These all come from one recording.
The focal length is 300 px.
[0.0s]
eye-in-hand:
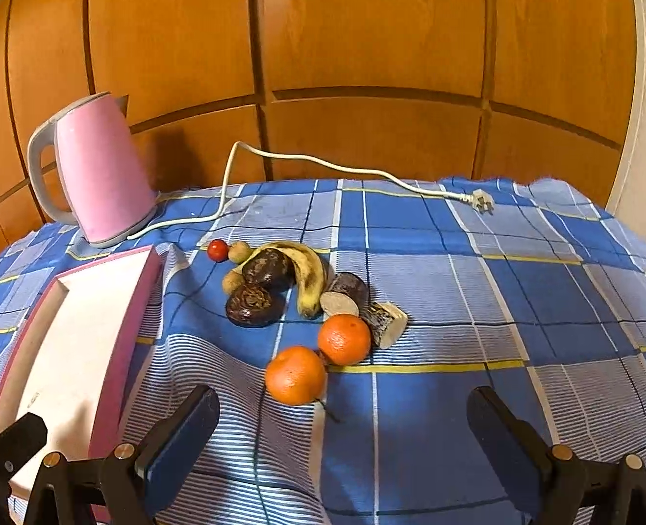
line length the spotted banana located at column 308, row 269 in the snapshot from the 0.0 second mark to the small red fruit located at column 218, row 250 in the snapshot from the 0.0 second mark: 4.6 in
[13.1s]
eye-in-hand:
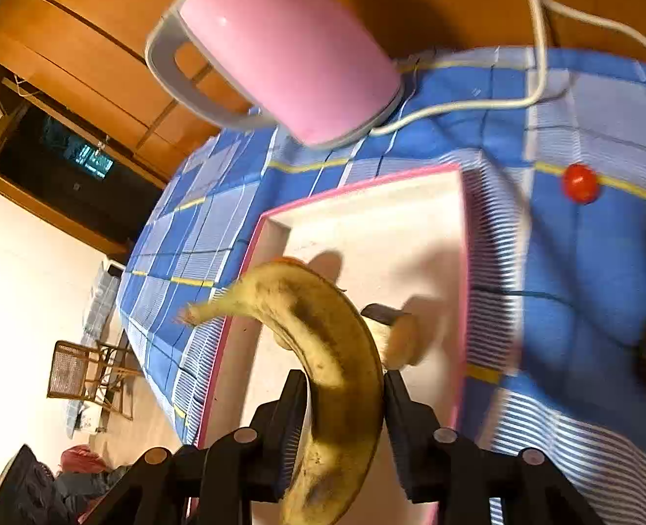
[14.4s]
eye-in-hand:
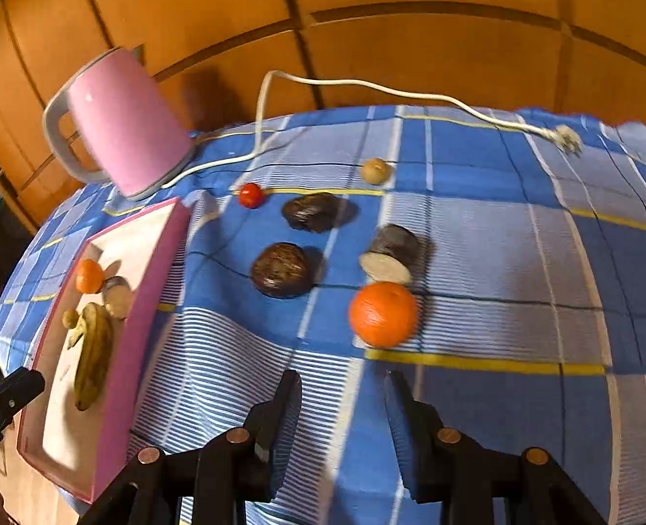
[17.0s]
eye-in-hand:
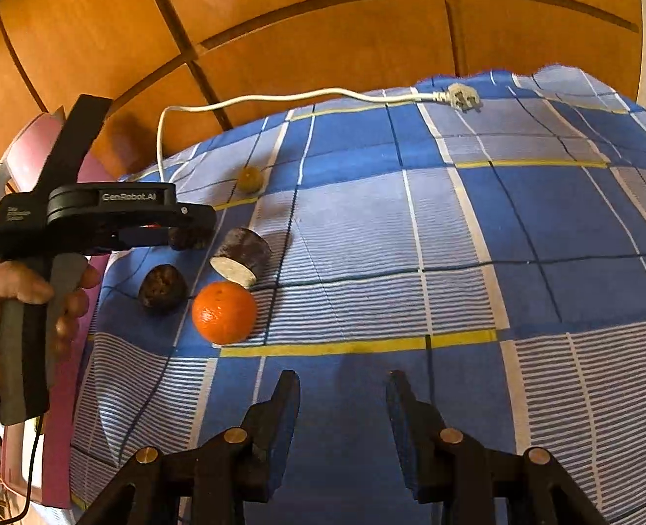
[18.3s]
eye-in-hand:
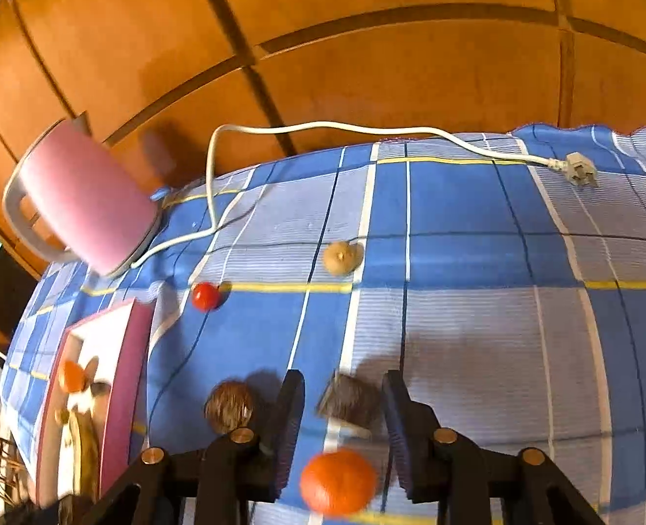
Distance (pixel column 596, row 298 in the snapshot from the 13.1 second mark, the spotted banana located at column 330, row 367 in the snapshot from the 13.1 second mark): 5.8 in
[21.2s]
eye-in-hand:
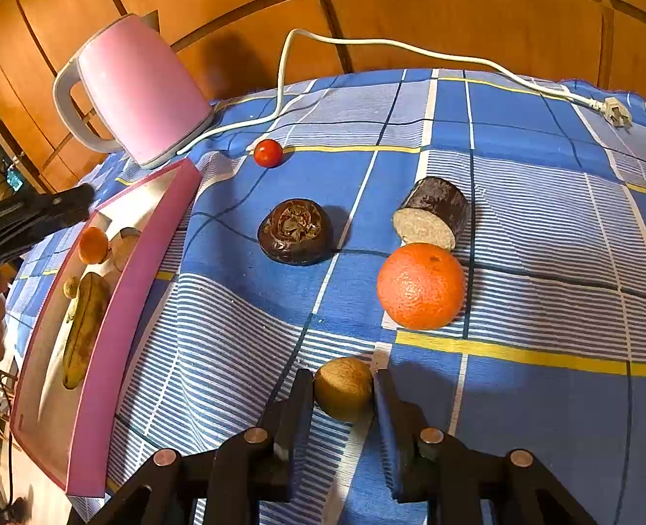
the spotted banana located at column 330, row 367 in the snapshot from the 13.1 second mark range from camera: 4.1 in
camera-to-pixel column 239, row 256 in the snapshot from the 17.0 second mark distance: 7.4 in
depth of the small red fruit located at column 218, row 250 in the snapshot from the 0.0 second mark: 12.9 in
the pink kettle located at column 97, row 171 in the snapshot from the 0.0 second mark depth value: 13.5 in
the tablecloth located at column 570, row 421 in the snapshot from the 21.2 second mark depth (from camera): 3.2 in
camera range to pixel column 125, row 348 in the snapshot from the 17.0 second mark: 7.3 in
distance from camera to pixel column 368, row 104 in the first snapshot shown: 17.9 in
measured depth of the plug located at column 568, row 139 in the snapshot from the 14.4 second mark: 9.9 in
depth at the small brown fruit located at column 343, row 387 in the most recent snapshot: 4.2 in
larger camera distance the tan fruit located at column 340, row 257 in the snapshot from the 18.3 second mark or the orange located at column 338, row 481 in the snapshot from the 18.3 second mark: The tan fruit
